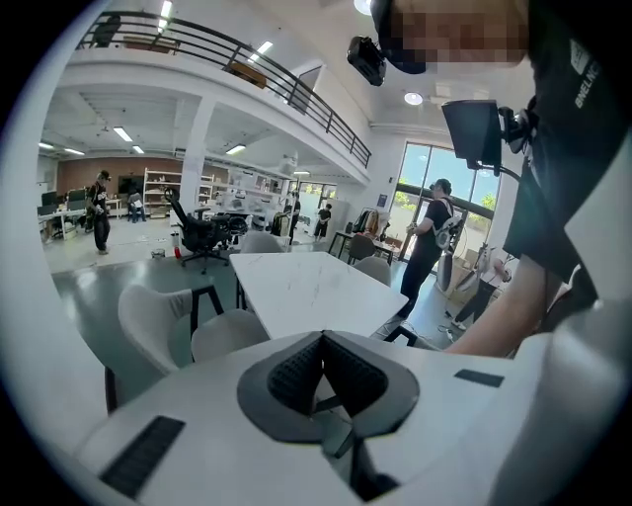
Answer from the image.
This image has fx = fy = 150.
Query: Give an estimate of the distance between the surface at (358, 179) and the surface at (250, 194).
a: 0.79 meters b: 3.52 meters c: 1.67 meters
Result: b: 3.52 meters
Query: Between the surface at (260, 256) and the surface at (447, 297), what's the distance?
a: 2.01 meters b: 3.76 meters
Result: b: 3.76 meters
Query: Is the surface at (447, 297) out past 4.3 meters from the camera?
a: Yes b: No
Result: b: No
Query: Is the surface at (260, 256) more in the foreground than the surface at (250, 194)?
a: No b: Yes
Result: b: Yes
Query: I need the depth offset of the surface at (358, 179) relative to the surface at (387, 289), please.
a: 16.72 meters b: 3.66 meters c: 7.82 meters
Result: b: 3.66 meters
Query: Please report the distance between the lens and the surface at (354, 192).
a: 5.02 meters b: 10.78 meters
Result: a: 5.02 meters
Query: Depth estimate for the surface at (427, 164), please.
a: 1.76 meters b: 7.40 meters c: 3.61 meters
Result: c: 3.61 meters
